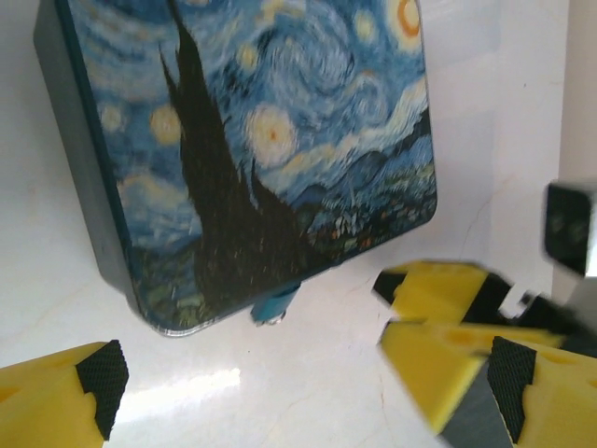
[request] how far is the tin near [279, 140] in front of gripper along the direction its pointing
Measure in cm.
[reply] 7.2
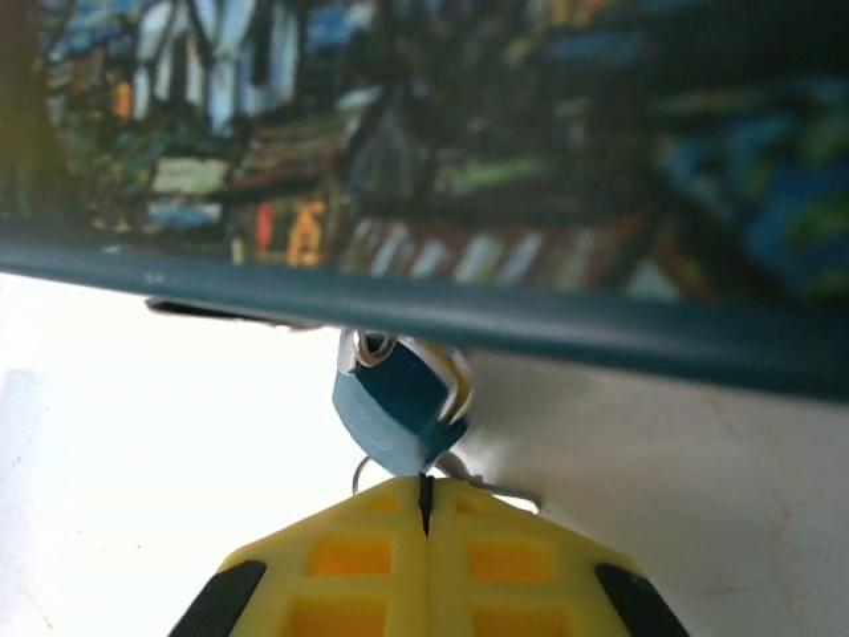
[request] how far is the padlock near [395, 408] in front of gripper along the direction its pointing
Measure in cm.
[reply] 0.7
